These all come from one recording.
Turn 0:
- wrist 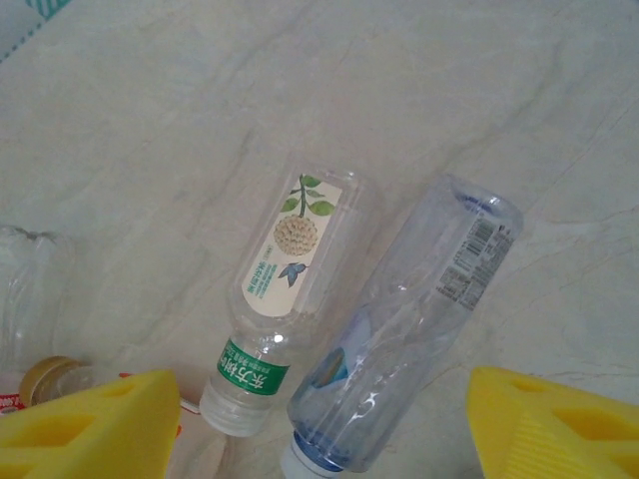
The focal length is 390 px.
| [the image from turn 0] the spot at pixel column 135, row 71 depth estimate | 34.2 centimetres. |
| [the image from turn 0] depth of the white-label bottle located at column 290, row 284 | 20.5 centimetres. |
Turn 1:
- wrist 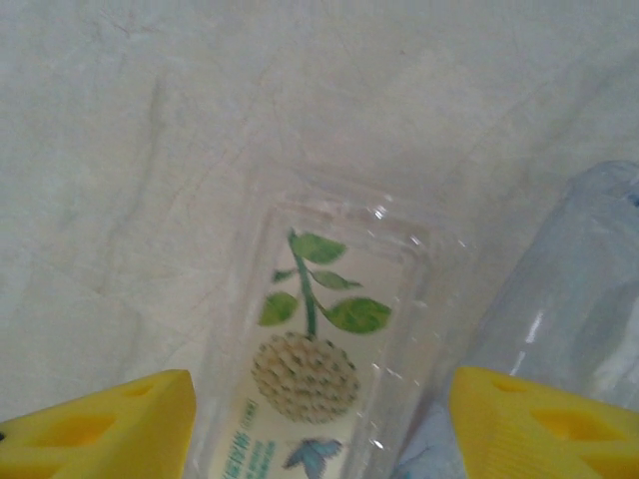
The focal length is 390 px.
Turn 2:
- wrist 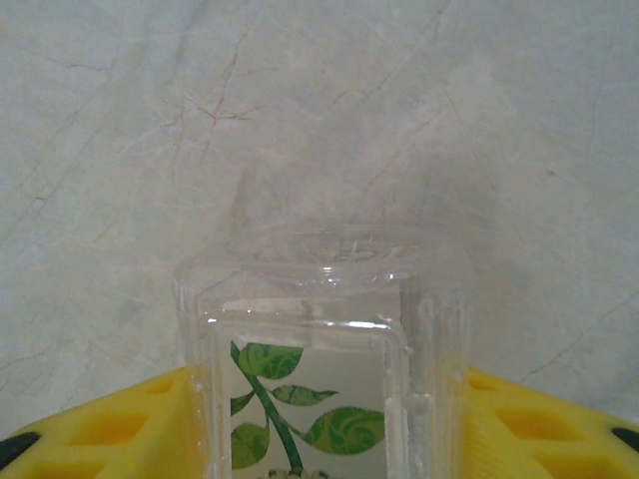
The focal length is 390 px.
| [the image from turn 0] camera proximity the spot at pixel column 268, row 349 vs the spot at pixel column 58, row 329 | The spot at pixel column 268, row 349. |
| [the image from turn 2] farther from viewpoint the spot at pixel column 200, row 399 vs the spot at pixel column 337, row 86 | The spot at pixel column 337, row 86. |
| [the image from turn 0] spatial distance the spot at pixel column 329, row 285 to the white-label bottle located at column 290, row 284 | 2.1 centimetres. |
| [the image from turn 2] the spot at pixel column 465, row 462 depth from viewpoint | 6.3 centimetres. |
